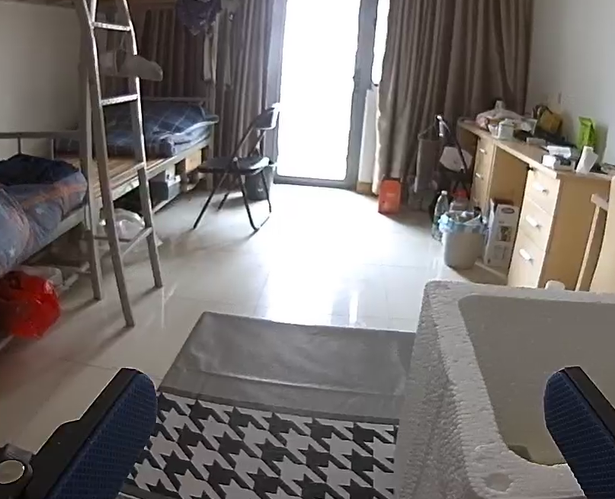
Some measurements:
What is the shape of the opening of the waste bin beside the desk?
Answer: The opening of the waste bin is round.
Is the spot at pixel (548,242) more than 70 cm from where the picture was taken?
Answer: Yes
How far into the scene is the foam box at (460,466), counting from the camera in cm? Digits only.
Answer: 16
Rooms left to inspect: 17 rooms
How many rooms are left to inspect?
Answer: 17 rooms
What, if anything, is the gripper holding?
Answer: Nothing
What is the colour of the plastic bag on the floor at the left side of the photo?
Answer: Red
